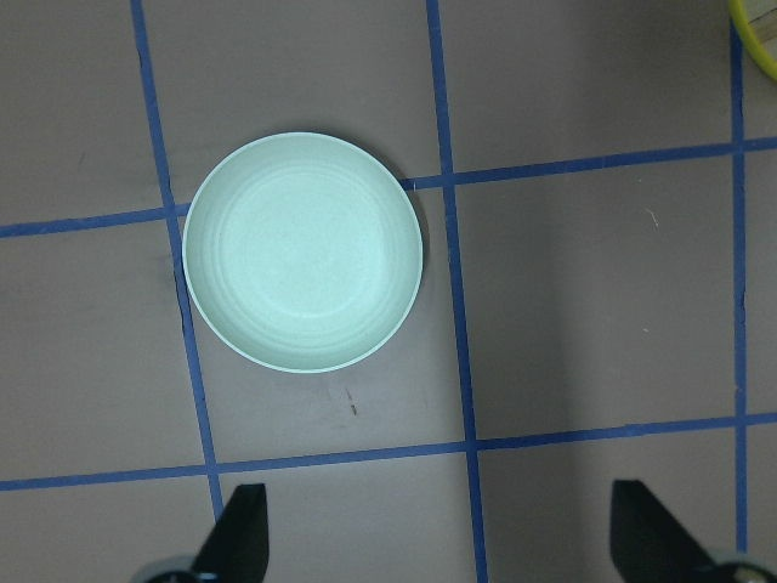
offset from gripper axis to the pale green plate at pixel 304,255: 8.9 centimetres left, 5.5 centimetres up
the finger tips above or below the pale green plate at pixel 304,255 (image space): below
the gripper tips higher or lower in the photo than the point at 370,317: lower
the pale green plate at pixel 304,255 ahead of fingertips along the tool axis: 33.5 centimetres
